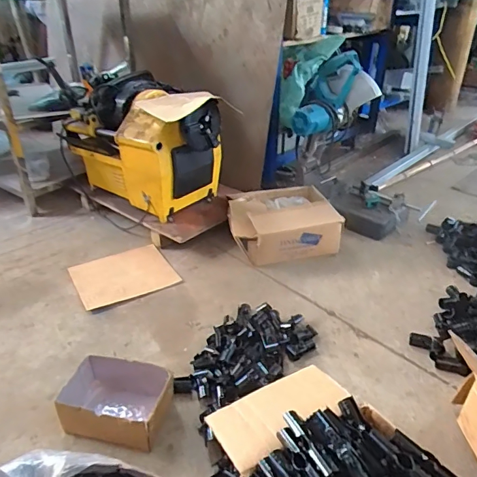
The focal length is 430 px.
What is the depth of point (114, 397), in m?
0.87
